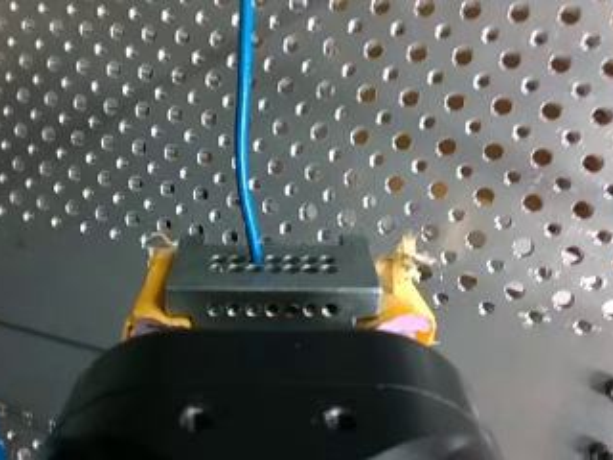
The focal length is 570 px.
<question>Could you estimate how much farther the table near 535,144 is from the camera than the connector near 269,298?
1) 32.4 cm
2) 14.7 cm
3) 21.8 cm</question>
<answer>2</answer>
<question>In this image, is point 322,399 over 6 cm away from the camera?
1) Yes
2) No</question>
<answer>1</answer>
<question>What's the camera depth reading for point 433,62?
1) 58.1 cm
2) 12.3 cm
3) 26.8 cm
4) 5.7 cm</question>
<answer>3</answer>
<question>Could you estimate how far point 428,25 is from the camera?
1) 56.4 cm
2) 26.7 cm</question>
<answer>2</answer>
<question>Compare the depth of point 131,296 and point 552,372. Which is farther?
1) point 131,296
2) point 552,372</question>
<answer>1</answer>
